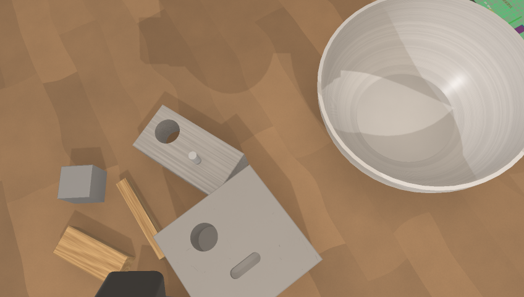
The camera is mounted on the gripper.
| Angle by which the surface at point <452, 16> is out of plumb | 11° |
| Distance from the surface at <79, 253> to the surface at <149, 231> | 0.053 m |
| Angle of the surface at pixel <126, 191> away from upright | 90° |
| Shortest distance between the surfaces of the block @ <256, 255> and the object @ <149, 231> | 0.011 m |
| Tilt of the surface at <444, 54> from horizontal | 50° |
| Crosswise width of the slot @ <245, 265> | 0.007 m |
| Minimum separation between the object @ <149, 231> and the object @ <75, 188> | 0.014 m |
